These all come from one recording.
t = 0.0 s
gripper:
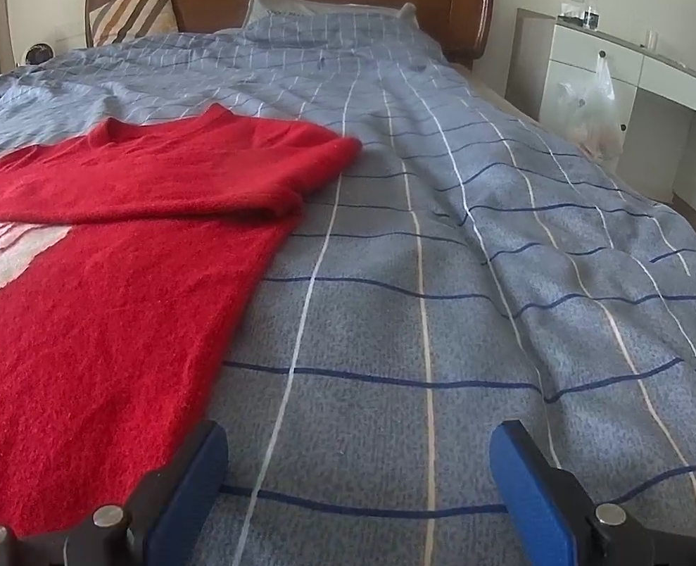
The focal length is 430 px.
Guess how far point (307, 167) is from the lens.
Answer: 291 mm
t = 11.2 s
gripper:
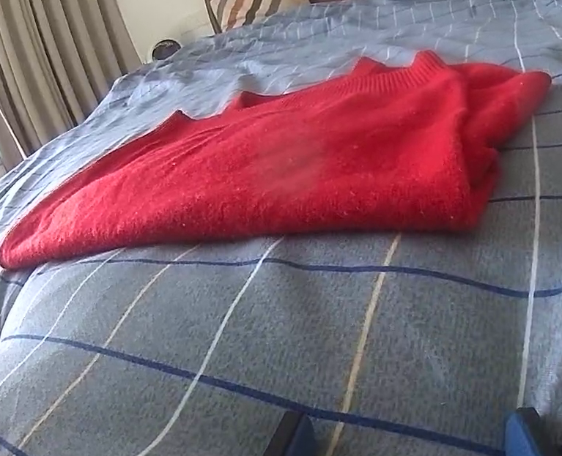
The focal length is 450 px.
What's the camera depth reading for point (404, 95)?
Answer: 275 mm
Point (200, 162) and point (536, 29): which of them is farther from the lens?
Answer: point (536, 29)
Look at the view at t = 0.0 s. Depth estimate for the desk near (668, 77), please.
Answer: 1242 mm
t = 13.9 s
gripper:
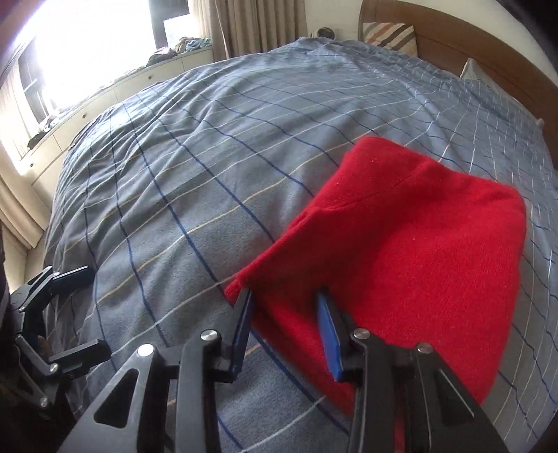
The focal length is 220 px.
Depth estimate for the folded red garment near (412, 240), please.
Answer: 125 mm
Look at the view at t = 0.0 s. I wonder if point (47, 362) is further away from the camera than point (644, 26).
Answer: no
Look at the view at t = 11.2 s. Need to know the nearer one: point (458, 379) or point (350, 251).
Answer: point (458, 379)
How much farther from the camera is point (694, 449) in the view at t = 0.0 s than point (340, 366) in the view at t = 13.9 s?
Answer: 44 mm
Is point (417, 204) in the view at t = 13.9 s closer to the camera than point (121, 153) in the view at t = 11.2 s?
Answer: yes
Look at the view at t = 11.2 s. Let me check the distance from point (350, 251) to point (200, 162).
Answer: 140 mm
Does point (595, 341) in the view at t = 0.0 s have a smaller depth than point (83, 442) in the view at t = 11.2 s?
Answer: no
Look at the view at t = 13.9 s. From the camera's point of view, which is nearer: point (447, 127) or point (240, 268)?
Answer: point (240, 268)
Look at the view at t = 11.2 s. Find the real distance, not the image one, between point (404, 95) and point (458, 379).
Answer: 222 mm
